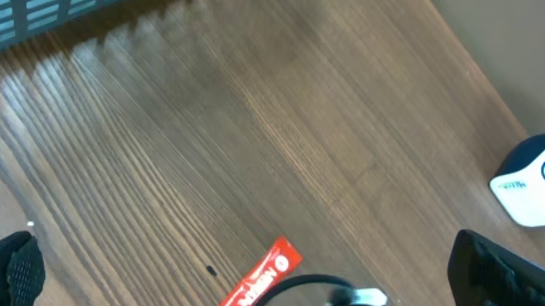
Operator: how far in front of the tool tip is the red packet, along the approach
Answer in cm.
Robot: roughly 23.6 centimetres
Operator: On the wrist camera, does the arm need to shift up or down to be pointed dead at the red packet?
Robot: down
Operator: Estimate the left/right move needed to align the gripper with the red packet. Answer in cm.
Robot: right by 3.5 centimetres
